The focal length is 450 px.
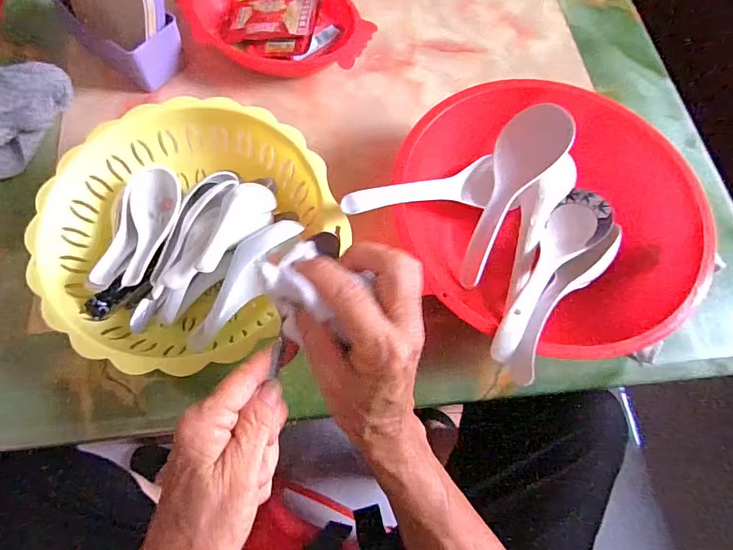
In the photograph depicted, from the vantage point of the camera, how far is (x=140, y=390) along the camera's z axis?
378mm

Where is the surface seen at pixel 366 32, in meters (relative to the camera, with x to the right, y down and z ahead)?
(-0.002, -0.260, 0.477)

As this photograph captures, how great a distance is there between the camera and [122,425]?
374mm

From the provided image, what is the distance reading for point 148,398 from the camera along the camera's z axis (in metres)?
0.380

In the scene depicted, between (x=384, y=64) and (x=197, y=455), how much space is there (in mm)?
462

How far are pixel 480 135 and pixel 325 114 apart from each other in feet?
0.540

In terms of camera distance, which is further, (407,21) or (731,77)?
(731,77)

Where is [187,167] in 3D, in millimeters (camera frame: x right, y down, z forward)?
(-184, -110, 441)

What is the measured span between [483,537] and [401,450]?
0.091 meters

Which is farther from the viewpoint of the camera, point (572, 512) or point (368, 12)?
point (368, 12)

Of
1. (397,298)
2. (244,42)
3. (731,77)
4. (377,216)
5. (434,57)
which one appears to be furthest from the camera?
(731,77)

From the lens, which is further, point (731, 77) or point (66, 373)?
point (731, 77)

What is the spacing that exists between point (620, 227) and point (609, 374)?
128 millimetres

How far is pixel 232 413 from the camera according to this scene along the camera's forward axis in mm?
244

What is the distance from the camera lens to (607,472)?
494 mm

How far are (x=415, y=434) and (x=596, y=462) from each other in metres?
0.306

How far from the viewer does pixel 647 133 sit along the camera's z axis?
0.415 meters

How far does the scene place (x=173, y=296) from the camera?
361 millimetres

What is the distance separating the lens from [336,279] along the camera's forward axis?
0.831 feet

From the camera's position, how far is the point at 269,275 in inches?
10.15

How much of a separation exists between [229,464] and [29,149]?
1.372ft

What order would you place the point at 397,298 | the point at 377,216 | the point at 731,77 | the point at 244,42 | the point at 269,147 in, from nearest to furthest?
the point at 397,298, the point at 377,216, the point at 269,147, the point at 244,42, the point at 731,77

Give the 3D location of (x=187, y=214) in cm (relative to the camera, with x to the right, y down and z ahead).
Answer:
(-16.1, -5.4, 38.8)
